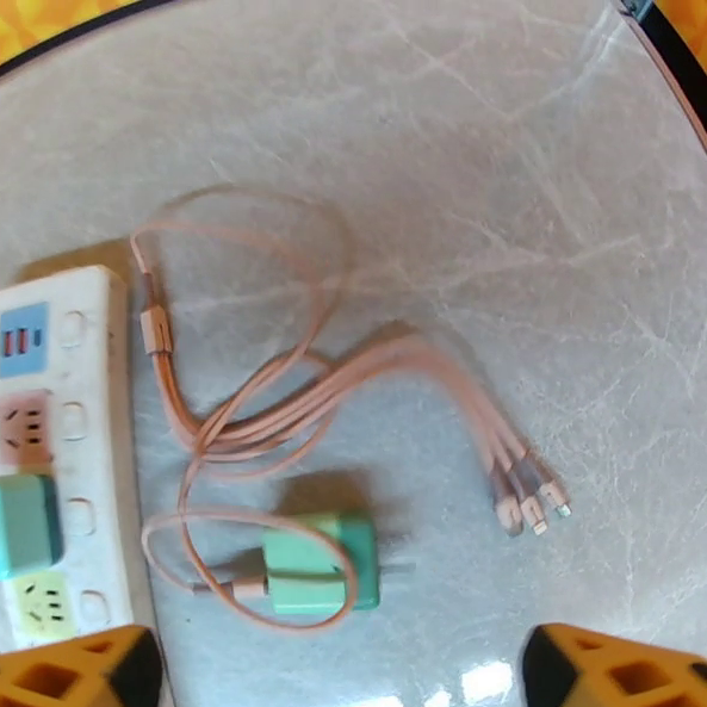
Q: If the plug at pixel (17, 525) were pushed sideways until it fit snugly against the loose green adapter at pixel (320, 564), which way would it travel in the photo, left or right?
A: right
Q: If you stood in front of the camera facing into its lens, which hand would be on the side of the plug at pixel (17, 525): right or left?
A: right
